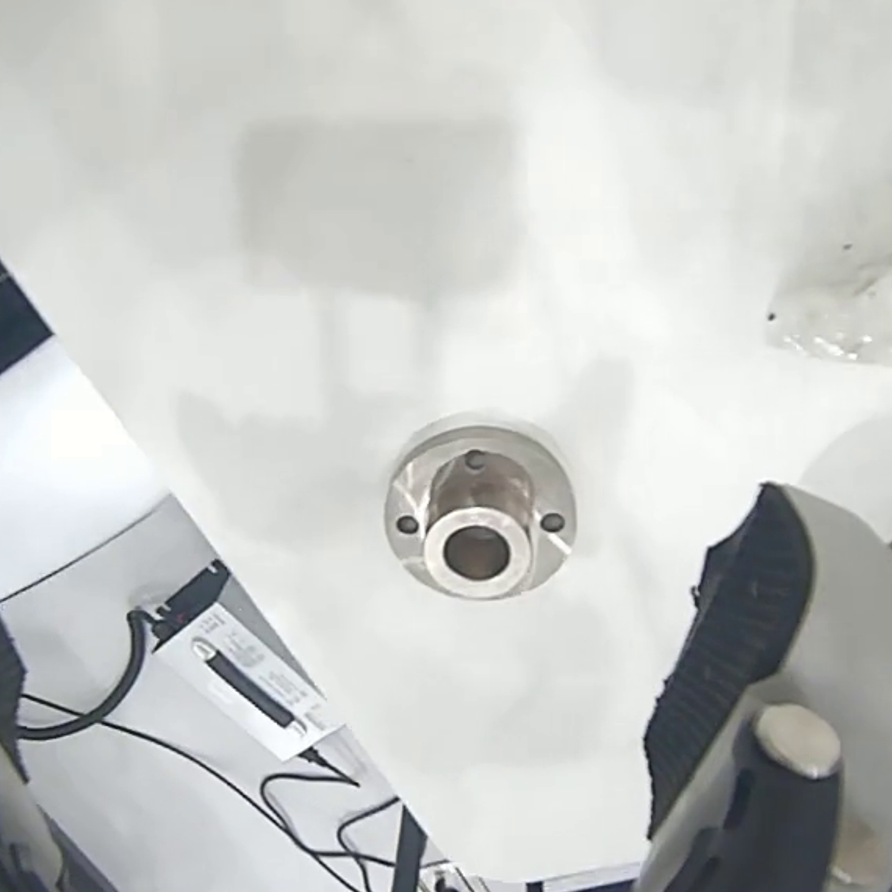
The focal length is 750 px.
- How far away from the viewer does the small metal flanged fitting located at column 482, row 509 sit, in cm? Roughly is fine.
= 20
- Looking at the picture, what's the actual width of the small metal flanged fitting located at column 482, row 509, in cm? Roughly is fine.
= 6
